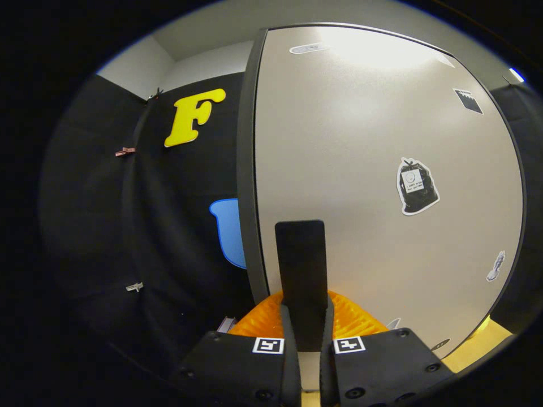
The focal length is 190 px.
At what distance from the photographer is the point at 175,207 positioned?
0.60 meters

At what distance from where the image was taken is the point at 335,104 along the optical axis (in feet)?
0.43

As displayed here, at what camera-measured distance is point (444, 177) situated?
4.19 inches

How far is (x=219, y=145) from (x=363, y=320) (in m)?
0.59

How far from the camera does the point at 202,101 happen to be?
22.68 inches

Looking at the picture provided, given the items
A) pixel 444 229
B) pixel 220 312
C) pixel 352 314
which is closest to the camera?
pixel 352 314

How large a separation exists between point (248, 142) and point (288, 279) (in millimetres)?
124

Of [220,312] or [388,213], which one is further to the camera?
[220,312]

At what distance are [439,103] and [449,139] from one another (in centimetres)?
5.4

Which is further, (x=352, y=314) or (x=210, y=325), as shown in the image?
(x=210, y=325)

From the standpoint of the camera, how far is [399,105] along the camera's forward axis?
11.5 centimetres

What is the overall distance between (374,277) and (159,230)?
0.72 metres

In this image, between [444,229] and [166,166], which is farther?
[166,166]

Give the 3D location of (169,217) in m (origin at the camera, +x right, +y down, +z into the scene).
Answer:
(-0.390, 0.058, 0.609)

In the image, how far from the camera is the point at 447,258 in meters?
0.10

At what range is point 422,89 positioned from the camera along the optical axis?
0.11 metres

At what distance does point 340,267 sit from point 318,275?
0.04 metres

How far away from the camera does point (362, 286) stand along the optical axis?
126 millimetres

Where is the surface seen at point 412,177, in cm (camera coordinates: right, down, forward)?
(11.5, -2.6, 11.6)

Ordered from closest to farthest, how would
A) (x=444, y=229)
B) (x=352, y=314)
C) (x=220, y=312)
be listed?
(x=352, y=314)
(x=444, y=229)
(x=220, y=312)

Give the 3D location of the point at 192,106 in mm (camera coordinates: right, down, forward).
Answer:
(-338, -433, 579)

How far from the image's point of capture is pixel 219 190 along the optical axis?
53.9 centimetres

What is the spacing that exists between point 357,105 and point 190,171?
569 mm
